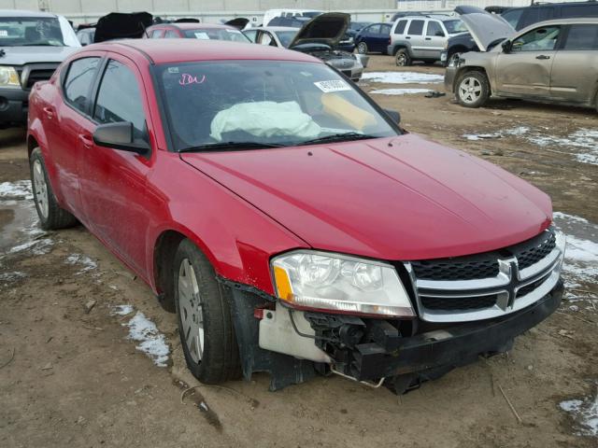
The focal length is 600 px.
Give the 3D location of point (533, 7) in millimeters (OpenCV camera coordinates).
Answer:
(5998, -5543, 15461)

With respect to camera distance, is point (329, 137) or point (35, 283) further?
point (35, 283)

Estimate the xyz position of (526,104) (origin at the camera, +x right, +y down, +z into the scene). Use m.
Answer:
(4.98, -2.63, 13.21)

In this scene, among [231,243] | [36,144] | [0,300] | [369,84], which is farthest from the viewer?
[369,84]

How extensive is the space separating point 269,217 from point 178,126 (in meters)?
1.04

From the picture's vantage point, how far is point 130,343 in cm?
342

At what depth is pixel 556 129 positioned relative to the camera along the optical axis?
10.3m

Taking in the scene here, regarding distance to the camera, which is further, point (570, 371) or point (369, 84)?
point (369, 84)

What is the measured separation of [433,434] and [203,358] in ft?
3.63

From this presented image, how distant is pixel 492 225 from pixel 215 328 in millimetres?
1306

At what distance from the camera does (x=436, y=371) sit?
2.62 meters

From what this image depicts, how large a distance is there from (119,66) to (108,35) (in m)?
9.68

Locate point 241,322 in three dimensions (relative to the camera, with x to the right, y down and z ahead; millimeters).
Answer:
(-246, 423, 2588)

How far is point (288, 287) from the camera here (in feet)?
7.89

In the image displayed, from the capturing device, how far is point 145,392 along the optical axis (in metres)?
2.96

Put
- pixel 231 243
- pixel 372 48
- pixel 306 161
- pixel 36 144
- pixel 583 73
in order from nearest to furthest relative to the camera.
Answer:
pixel 231 243, pixel 306 161, pixel 36 144, pixel 583 73, pixel 372 48

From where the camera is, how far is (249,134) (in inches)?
132

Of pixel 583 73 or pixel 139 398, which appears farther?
pixel 583 73

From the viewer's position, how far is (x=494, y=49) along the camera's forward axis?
477 inches

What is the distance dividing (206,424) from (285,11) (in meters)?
32.1

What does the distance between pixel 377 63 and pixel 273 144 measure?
2175cm

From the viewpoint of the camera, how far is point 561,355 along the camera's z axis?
3348 mm

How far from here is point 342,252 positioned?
2.39 m
